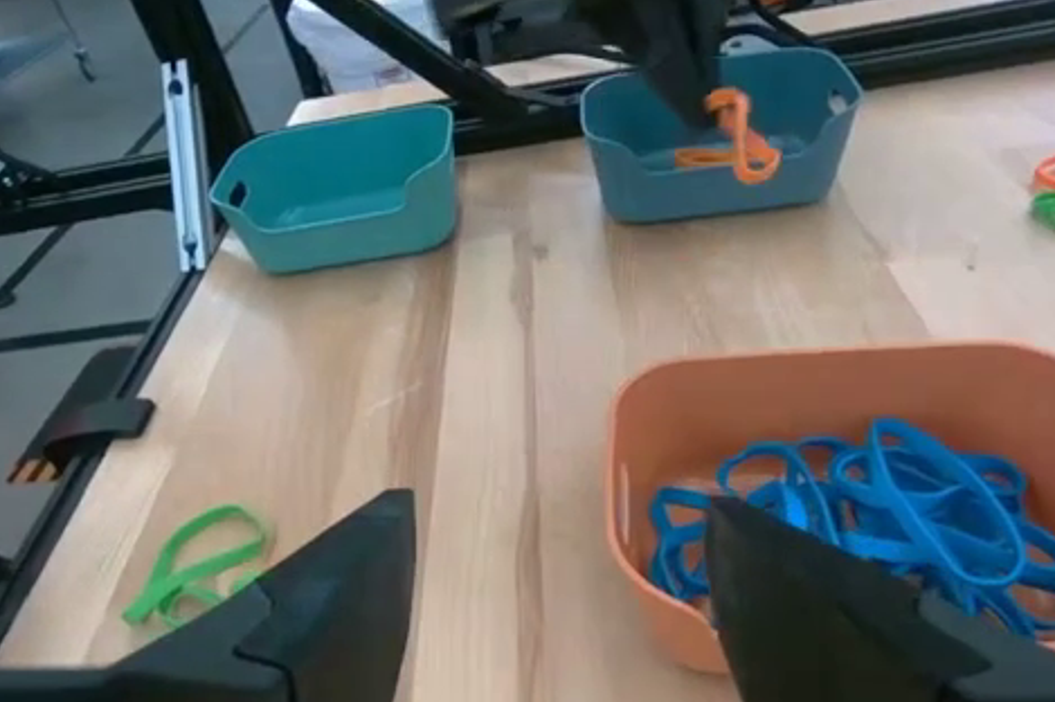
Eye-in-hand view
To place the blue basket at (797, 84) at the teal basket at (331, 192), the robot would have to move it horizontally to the left in the image.
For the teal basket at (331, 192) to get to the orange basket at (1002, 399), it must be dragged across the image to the right.
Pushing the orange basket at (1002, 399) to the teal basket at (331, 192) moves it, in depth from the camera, farther
